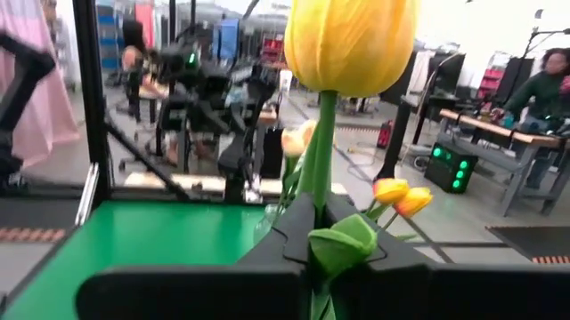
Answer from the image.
Q: Would you say the orange-tipped tulip at (390, 188) is wider than 2 centimeters? (Y/N)
A: Y
Q: I need to know which is nearer the camera, the green stem at (323, 156) or the orange-tipped tulip at (390, 188).
A: the green stem
Q: Quick one: depth of the yellow tulip at (349, 36)?
A: roughly 8.4 centimeters
